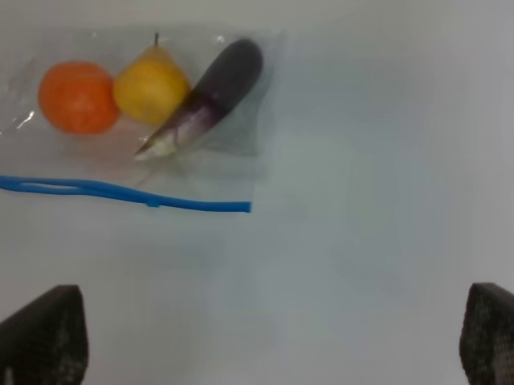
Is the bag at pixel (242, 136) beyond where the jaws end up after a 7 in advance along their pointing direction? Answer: Yes.
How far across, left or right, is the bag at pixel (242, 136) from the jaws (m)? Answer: 0.017 m left or so.
